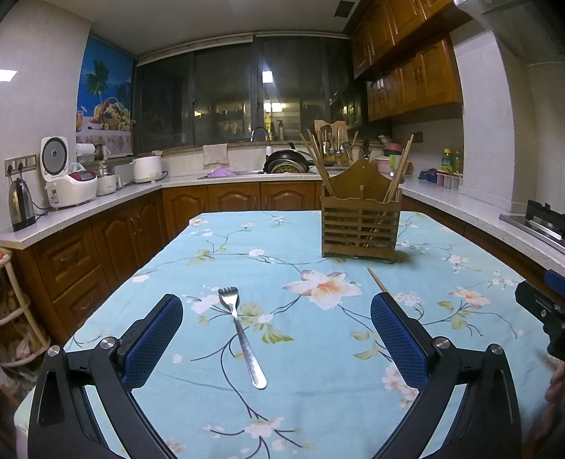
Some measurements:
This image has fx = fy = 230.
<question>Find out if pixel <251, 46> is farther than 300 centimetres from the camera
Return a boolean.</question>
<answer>false</answer>
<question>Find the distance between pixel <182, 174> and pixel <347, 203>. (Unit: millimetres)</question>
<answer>roughly 1912 millimetres</answer>
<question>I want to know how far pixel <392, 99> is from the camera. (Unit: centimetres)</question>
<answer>roughly 136.0 centimetres</answer>
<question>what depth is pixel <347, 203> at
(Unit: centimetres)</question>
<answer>roughly 38.9 centimetres</answer>
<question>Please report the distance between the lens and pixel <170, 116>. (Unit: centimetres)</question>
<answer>roughly 191.5 centimetres</answer>
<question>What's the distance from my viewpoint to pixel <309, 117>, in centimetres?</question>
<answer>roughly 194.8 centimetres</answer>
